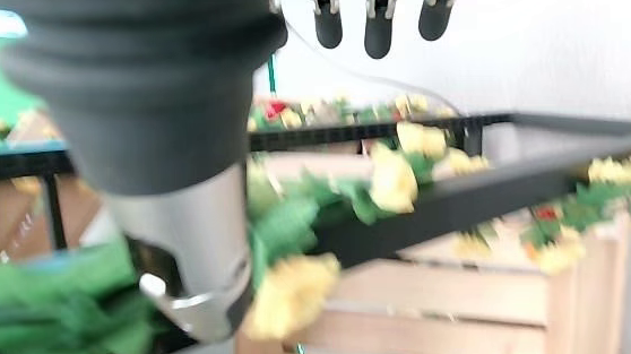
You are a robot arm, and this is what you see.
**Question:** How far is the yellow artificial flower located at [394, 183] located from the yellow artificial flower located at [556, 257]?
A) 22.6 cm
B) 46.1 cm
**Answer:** A)

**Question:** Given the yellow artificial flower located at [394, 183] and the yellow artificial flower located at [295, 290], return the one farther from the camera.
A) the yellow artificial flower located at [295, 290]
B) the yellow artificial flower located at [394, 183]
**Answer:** B)

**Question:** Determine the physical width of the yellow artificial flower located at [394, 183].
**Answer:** 2.6 cm

